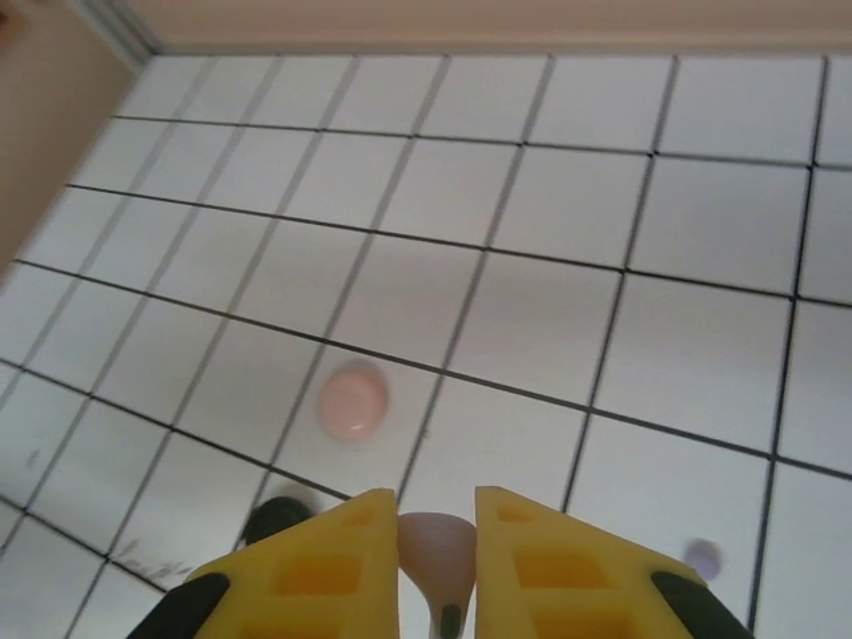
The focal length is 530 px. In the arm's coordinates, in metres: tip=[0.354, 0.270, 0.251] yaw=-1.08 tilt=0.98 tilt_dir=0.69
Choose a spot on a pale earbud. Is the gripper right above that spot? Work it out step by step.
Pale earbud: at (433, 551)
Spot straight below the gripper: (441, 520)
Error right in the picture: about -0.001 m
Error up in the picture: about -0.006 m
Picture right, in the arm's axes = (cos(yaw), sin(yaw)) = (cos(-1.08), sin(-1.08)) = (0.471, -0.882)
Picture up, in the arm's axes = (-sin(yaw), cos(yaw)) = (0.882, 0.471)
Move = error right * picture right + error up * picture up = -0.001 * (0.471, -0.882) + (-0.006) * (0.882, 0.471) = (-0.006, -0.002) m
Goal = tip + move = (0.354, 0.270) + (-0.006, -0.002) = (0.348, 0.268) m
Length of the move = sqrt((-0.006)^2 + (-0.002)^2) = 0.006 m
Lined up (within 0.02 m)? 0.006 < 0.02, so yes
